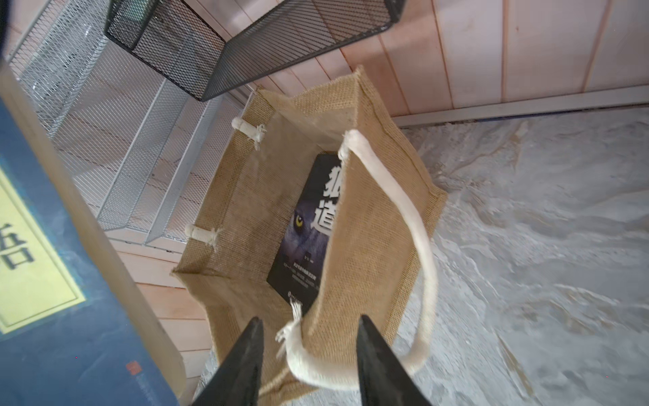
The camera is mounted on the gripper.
- What's the along-axis gap between the gripper tips and the canvas bag near [370, 269]?
- 4.8 inches
- lateral delta fingertips to the canvas bag near [370, 269]
- right 2.4 inches
